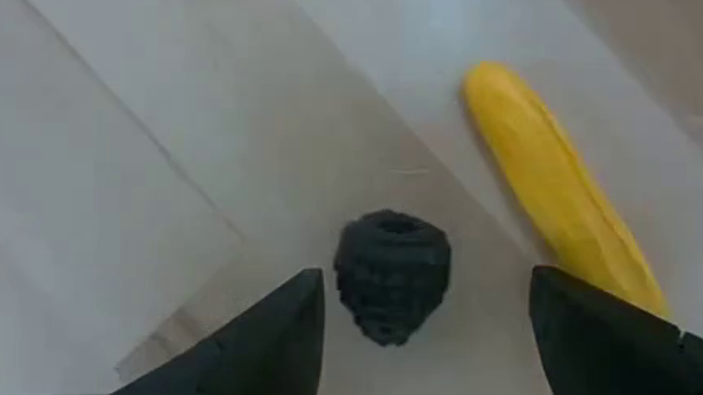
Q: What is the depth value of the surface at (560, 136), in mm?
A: The surface at (560, 136) sits about 106 millimeters away.
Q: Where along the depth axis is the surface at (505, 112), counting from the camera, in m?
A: About 0.108 meters.
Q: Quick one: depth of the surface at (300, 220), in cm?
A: About 12.0 centimeters from the camera.
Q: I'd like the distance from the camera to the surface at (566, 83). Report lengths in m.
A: The camera is 0.113 meters from the surface at (566, 83).
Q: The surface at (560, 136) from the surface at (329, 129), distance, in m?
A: Looks like 0.050 meters.
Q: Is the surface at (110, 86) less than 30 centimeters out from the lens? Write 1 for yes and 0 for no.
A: 1
